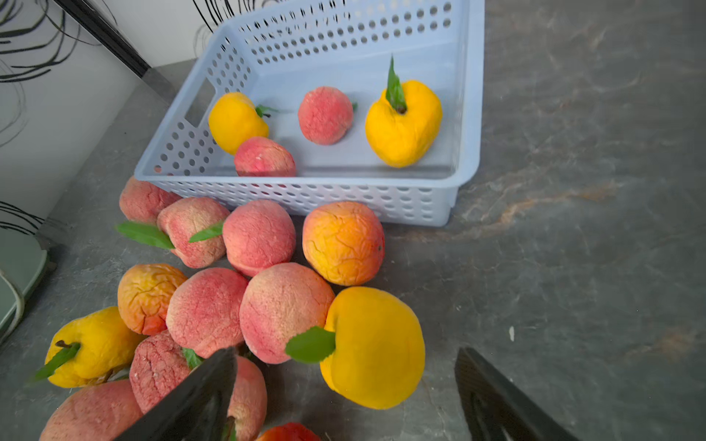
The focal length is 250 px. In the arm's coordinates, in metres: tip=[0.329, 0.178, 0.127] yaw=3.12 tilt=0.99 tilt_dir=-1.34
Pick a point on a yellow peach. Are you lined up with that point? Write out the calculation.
Yellow peach: at (377, 344)
Spot straight below the gripper: (380, 358)
Error right in the image ≈ -0.001 m
Error up in the image ≈ 0.007 m
Image right, in the arm's axes = (cos(yaw), sin(yaw)) = (cos(3.12), sin(3.12)) = (-1.000, 0.022)
Image up, in the arm's axes = (-sin(yaw), cos(yaw)) = (-0.022, -1.000)
Move = error right × image right + error up × image up = -0.001 × (-1.000, 0.022) + 0.007 × (-0.022, -1.000) = (0.001, -0.007) m
Target = tip + move = (0.329, 0.178) + (0.001, -0.007) = (0.330, 0.171) m
Length of the move = √(0.001² + (-0.007)²) = 0.007 m
Lined up (within 0.02 m)? 0.007 < 0.02, so yes
